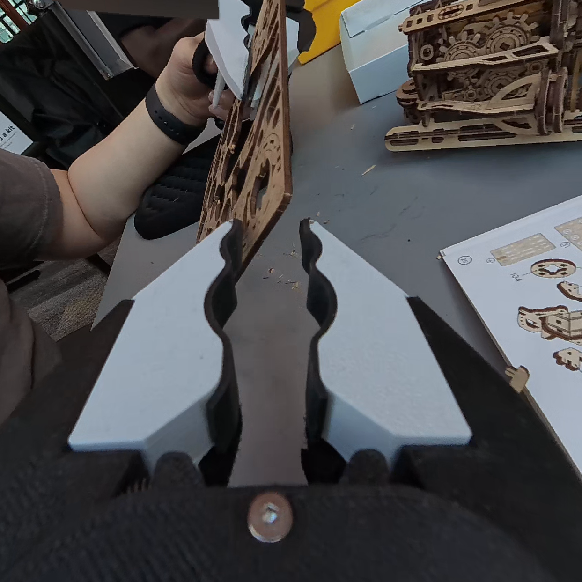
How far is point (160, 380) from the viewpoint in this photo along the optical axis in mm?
75

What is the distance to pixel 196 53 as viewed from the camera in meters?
0.255

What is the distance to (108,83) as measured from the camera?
0.705m

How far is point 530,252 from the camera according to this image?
0.181 m

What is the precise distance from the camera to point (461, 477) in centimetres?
6.2

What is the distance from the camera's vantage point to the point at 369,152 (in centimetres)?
29.2

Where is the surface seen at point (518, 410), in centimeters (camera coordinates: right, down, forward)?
(4.0, 2.1, 7.2)

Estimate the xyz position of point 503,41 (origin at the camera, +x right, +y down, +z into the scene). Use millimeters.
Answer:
(113, -135, 194)

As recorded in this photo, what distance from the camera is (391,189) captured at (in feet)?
0.838

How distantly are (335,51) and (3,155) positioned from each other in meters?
0.395

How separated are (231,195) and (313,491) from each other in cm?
15.7

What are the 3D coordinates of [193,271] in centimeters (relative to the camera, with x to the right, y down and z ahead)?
(-2.7, -0.6, 10.3)

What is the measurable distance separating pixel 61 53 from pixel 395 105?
4.576ft

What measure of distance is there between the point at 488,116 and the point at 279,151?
0.465 feet

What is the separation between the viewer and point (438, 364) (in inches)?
3.14

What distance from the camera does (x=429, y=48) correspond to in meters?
0.226
